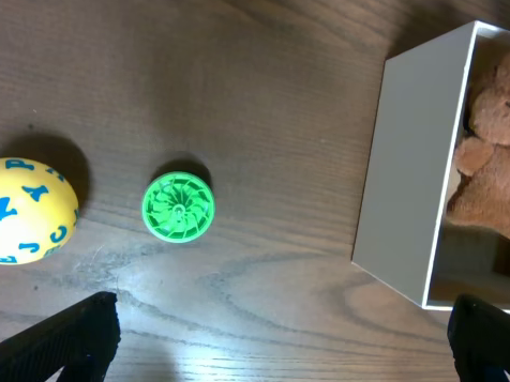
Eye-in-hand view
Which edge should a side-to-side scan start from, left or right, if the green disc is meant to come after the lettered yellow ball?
Left
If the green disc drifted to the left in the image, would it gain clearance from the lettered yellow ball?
No
